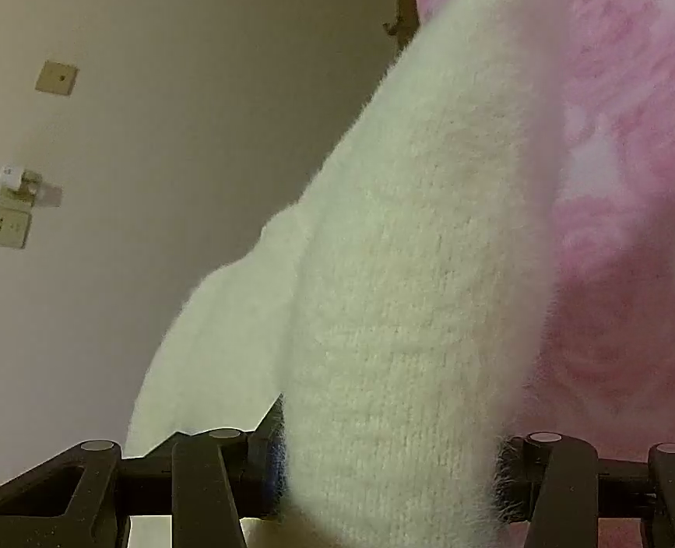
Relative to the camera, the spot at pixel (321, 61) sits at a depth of 151 cm.
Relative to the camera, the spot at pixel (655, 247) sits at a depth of 29 cm.
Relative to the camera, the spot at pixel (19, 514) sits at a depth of 7 cm.
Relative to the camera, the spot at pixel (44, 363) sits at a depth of 109 cm.
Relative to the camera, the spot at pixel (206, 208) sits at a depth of 131 cm.
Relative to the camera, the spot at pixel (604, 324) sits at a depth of 32 cm.
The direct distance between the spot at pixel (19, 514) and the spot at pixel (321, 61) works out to 157 cm.
